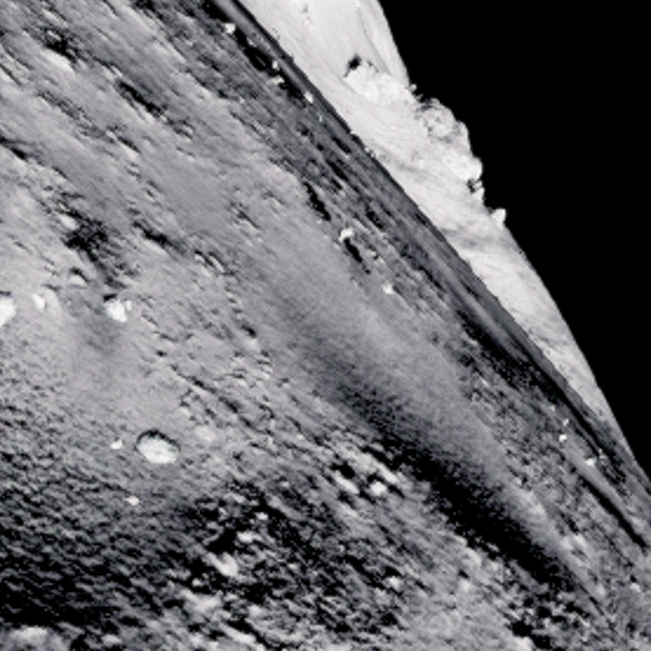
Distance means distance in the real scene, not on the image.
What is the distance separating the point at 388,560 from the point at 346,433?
0.35 m

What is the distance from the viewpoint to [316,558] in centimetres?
142

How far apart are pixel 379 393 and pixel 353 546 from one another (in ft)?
2.32

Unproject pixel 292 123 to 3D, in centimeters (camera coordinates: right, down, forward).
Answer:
(-18, -91, 385)

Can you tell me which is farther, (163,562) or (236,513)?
(236,513)

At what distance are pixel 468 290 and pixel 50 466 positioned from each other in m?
4.68

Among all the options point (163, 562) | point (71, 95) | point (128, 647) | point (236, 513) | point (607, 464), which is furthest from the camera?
point (607, 464)

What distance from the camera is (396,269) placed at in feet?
11.6

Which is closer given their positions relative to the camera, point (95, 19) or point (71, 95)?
point (71, 95)

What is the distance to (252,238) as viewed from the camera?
2224 millimetres

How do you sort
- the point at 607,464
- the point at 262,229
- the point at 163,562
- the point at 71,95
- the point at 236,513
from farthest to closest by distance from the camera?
the point at 607,464, the point at 262,229, the point at 71,95, the point at 236,513, the point at 163,562

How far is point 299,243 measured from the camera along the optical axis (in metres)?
2.54

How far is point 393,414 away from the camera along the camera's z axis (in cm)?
218

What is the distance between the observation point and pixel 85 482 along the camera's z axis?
3.55 ft

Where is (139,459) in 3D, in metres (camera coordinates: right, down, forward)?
(-0.31, 0.22, 1.21)

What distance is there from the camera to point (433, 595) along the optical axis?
168 centimetres

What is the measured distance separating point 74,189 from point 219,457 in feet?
2.12

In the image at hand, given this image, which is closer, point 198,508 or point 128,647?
point 128,647

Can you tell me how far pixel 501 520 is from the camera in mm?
2312

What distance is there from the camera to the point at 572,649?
6.89 ft

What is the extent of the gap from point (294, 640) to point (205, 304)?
2.60 feet

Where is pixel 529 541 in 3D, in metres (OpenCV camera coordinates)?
(0.64, 0.70, 2.39)

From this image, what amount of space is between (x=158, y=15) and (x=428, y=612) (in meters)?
2.38
